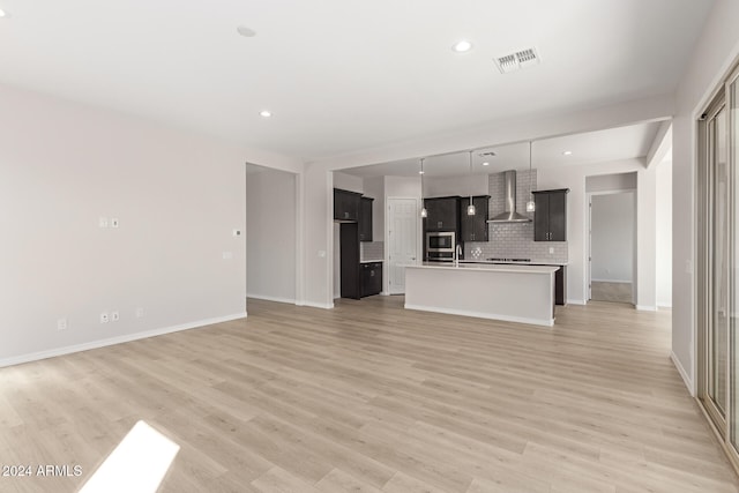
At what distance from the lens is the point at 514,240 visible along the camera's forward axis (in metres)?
8.28

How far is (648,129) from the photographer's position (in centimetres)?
528

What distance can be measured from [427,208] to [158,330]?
6.23m

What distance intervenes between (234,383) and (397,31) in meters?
3.33

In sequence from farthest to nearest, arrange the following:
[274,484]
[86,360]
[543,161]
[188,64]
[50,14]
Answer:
[543,161]
[86,360]
[188,64]
[50,14]
[274,484]

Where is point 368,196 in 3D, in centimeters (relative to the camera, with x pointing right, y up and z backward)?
(-1, 129, -932)

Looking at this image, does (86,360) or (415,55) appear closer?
(415,55)

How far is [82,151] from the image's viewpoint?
4352 millimetres

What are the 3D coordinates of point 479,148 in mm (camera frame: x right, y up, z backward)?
(1633, 1454, -5320)

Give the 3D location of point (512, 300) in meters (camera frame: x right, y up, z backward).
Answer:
(2.35, -0.90, -5.93)

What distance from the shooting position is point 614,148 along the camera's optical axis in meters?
6.32

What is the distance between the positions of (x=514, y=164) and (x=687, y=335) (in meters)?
4.92

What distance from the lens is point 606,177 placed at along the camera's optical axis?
7.59 metres

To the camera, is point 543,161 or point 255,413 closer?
point 255,413

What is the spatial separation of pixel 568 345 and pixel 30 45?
629 cm

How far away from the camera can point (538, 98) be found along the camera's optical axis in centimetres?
414

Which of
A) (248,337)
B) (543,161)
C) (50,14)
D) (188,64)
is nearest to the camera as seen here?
(50,14)

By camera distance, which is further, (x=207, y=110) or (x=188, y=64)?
(x=207, y=110)

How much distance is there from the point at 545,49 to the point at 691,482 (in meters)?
3.18

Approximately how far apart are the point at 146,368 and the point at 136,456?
1775 millimetres

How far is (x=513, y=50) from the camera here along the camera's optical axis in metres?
3.11

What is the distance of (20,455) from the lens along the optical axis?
86.3 inches

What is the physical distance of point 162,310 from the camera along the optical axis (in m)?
5.14
